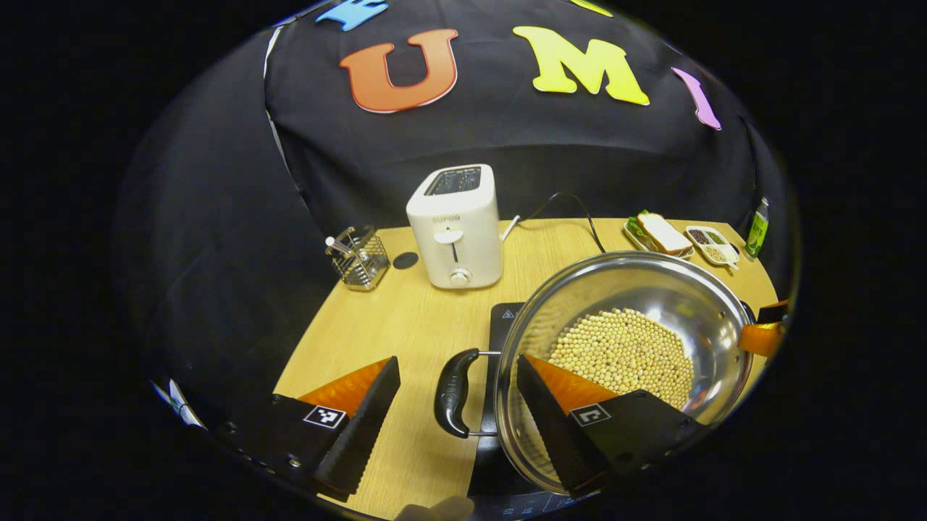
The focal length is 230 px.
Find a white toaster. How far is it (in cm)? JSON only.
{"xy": [455, 225], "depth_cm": 27.1}
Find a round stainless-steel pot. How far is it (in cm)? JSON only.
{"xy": [652, 303], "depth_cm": 18.9}
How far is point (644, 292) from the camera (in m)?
0.195
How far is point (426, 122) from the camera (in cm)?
42.7
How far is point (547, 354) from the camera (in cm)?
18.7
